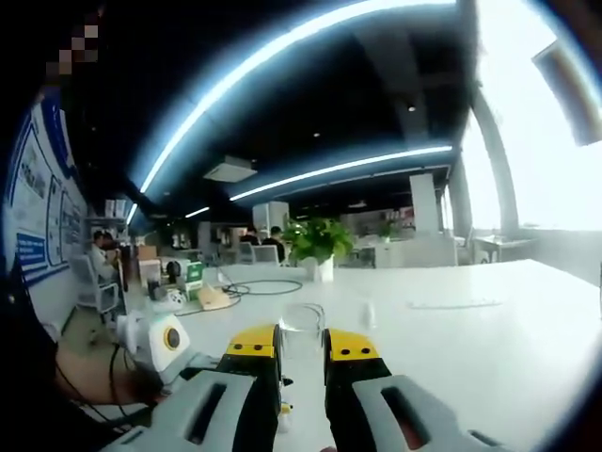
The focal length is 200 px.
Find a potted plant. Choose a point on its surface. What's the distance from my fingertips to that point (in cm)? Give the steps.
Where the fingertips would meet: pixel (327, 314), depth ≈ 12.8 cm
Potted plant: pixel (318, 239), depth ≈ 91.6 cm
Forward = object depth − fingertip depth = 91.6 − 12.8 = 78.8 cm
Right of the fingertips ≈ 2.5 cm
Down from the fingertips ≈ -2.6 cm
Total distance = √(forward² + right² + down²) = √(78.8² + 2.5² + (-2.6)²) = 78.9 cm
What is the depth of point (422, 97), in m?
1.966
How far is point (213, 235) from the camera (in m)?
5.241
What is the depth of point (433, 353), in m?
0.258
